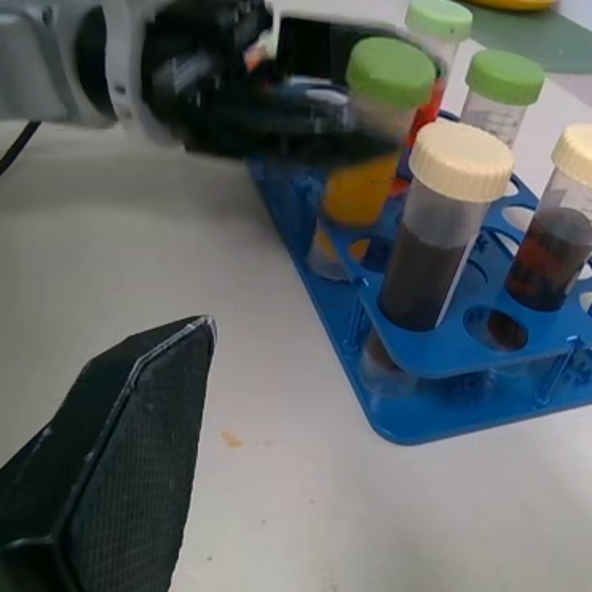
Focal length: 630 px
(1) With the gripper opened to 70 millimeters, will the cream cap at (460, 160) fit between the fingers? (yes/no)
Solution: Yes
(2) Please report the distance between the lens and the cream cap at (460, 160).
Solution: 206 millimeters
